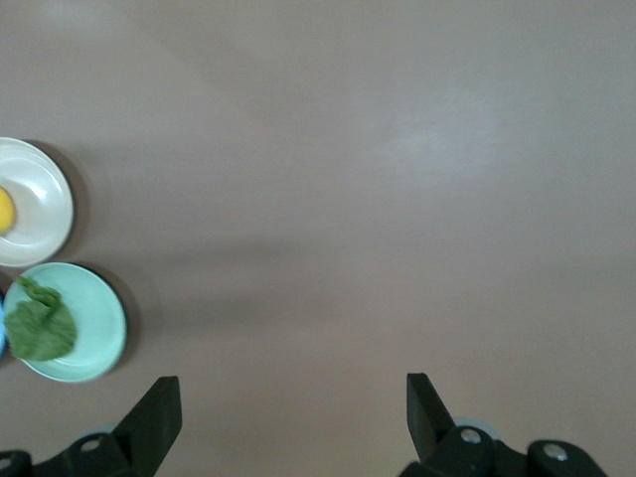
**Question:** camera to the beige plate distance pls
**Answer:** The beige plate lies at roughly 0.600 meters from the camera.

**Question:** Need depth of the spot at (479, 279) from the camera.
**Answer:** The z-distance from the camera to the spot at (479, 279) is 0.584 meters.

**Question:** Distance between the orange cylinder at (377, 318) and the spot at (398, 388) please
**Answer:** I can't spot any orange cylinder.

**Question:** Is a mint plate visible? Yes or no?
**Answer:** Yes.

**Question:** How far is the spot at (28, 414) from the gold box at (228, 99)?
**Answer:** No gold box in view, so I can't say.

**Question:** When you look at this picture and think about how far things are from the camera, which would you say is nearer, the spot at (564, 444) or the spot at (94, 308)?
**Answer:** Between the spot at (564, 444) and the spot at (94, 308), the one more in the foreground is the spot at (564, 444).

